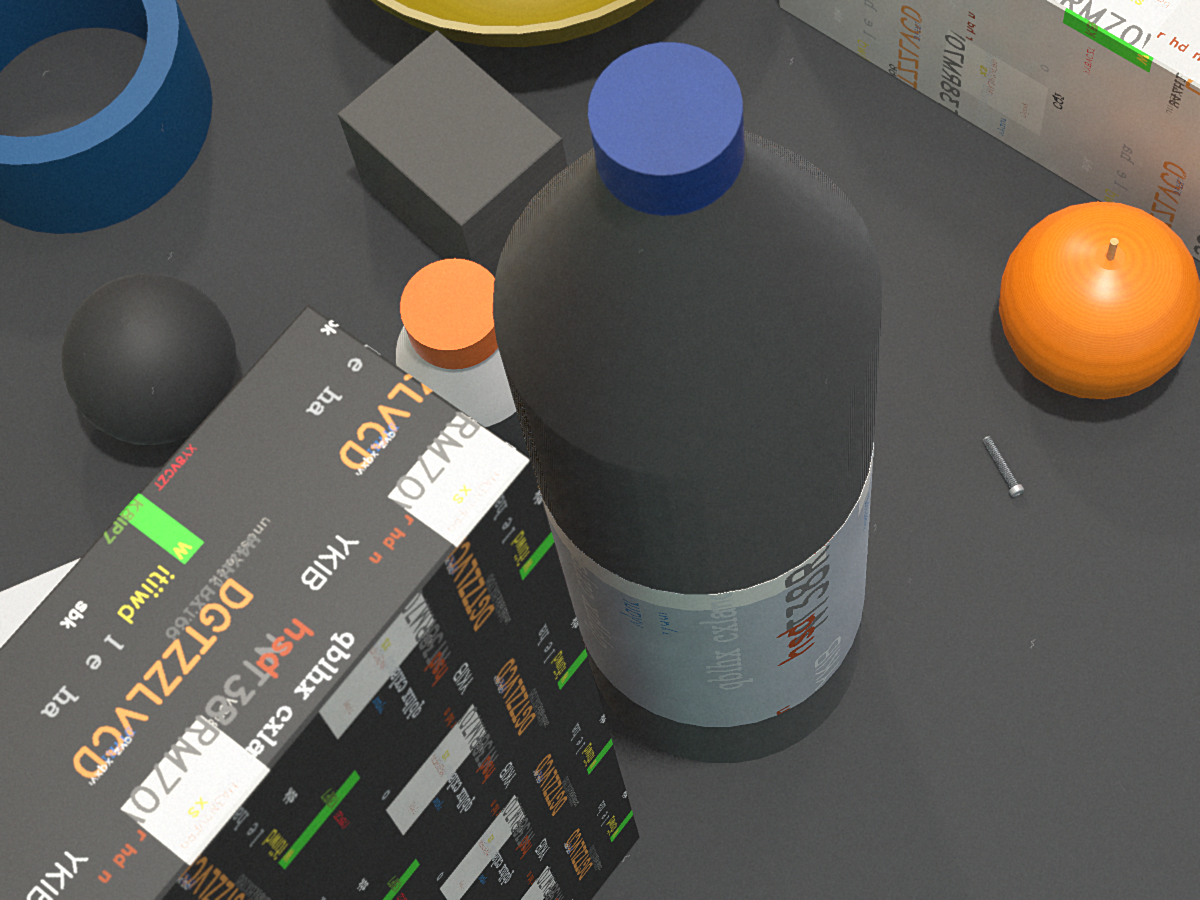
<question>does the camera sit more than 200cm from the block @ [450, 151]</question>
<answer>No.</answer>
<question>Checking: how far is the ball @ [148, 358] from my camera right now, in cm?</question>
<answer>72.0</answer>
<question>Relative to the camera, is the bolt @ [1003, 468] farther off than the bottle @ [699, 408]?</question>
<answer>Yes.</answer>
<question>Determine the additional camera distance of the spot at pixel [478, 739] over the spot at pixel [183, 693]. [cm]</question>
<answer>8.8</answer>
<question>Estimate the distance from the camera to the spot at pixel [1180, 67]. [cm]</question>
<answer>68.4</answer>
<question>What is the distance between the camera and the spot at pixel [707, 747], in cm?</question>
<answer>69.0</answer>
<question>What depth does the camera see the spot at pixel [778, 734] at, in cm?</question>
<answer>68.8</answer>
